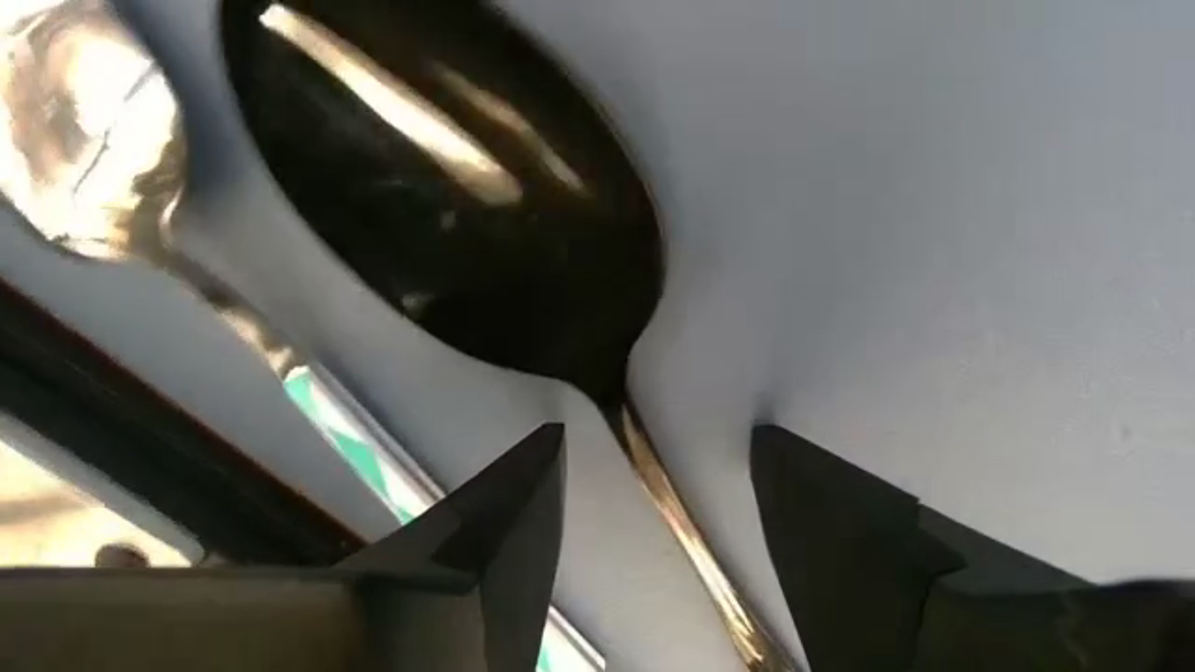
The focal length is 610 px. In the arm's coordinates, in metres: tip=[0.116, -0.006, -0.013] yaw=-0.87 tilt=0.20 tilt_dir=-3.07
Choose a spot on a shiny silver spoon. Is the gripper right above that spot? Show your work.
Shiny silver spoon: pixel (84, 122)
Going straight down, the gripper lands at: (659, 447)
Gap right in the image ~ -0.077 m
Gap up in the image ~ 0.057 m
Image right, in the arm's axes = (cos(yaw), sin(yaw)) = (cos(-0.87), sin(-0.87)) = (0.645, -0.764)
Image up, in the arm's axes = (-sin(yaw), cos(yaw)) = (0.764, 0.645)
Move = gap right * image right + gap up * image up = -0.077 * (0.645, -0.764) + 0.057 * (0.764, 0.645) = (-0.006, 0.096) m
New position = tip + move = (0.116, -0.006) + (-0.006, 0.096) = (0.110, 0.090) m
Length of the move = sqrt((-0.006)**2 + 0.096**2) = 0.096 m
Lined up (within 0.02 m)? 0.096 >= 0.02, so no
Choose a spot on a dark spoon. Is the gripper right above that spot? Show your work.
Dark spoon: pixel (449, 206)
Going straight down, the gripper lands at: (659, 447)
Gap right in the image ~ -0.031 m
Gap up in the image ~ 0.046 m
Image right, in the arm's axes = (cos(yaw), sin(yaw)) = (cos(-0.87), sin(-0.87)) = (0.645, -0.764)
Image up, in the arm's axes = (-sin(yaw), cos(yaw)) = (0.764, 0.645)
Move = gap right * image right + gap up * image up = -0.031 * (0.645, -0.764) + 0.046 * (0.764, 0.645) = (0.015, 0.053) m
New position = tip + move = (0.116, -0.006) + (0.015, 0.053) = (0.131, 0.047) m
Length of the move = sqrt(0.015**2 + 0.053**2) = 0.055 m
Lined up (within 0.02 m)? 0.055 >= 0.02, so no
